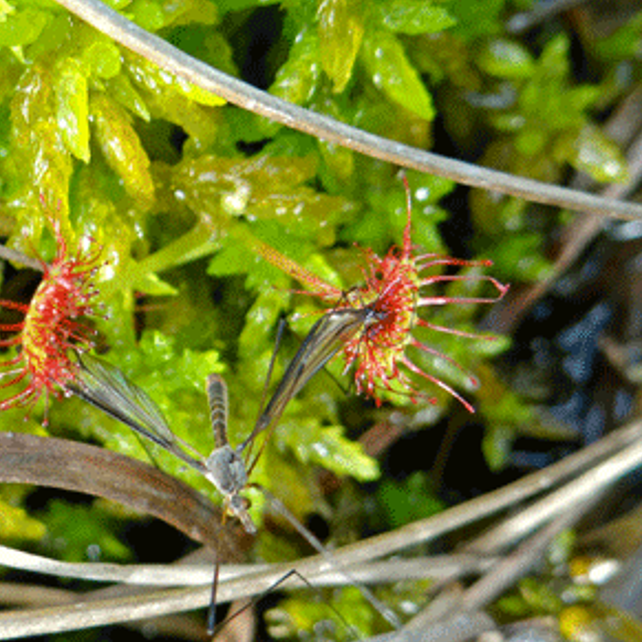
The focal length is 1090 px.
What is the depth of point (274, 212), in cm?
7.0
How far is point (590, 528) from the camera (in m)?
0.091
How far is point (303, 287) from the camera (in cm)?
7.3
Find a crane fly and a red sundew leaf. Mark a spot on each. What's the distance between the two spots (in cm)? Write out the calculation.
Crane fly: at (223, 451), depth: about 6.3 cm
Red sundew leaf: at (387, 318), depth: about 6.8 cm
Offset in the image plane: about 1.3 cm
Depth offset = 6.8 - 6.3 = 0.5 cm
Distance = sqrt(offset in the image plane^2 + depth offset^2) = sqrt(1.3^2 + 0.5^2) = 1.4 cm
